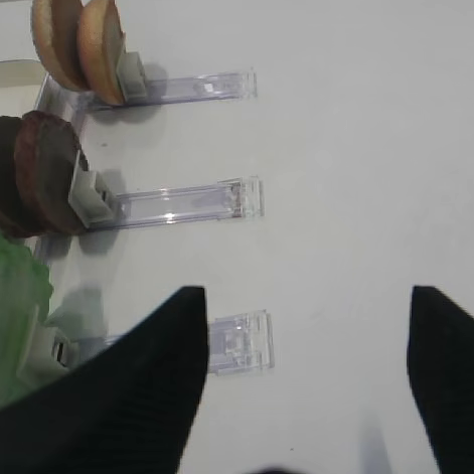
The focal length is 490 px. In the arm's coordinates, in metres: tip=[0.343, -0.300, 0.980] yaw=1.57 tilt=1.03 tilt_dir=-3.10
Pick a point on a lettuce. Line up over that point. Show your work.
Lettuce: at (10, 303)
Going straight down, the gripper lands at: (325, 467)
Error right in the picture ≈ -0.154 m
Error up in the picture ≈ 0.061 m
Picture right, in the arm's axes = (cos(yaw), sin(yaw)) = (cos(1.57), sin(1.57)) = (0.001, 1.000)
Picture up, in the arm's axes = (-sin(yaw), cos(yaw)) = (-1.000, 0.001)
Move = error right · picture right + error up · picture up = -0.154 · (0.001, 1.000) + 0.061 · (-1.000, 0.001) = (-0.061, -0.154) m
New position = tip + move = (0.343, -0.300) + (-0.061, -0.154) = (0.282, -0.454) m
Distance to move = √((-0.061)² + (-0.154)²) = 0.166 m
Lined up to begin with (within 0.02 m)? 0.166 ≥ 0.02, so no
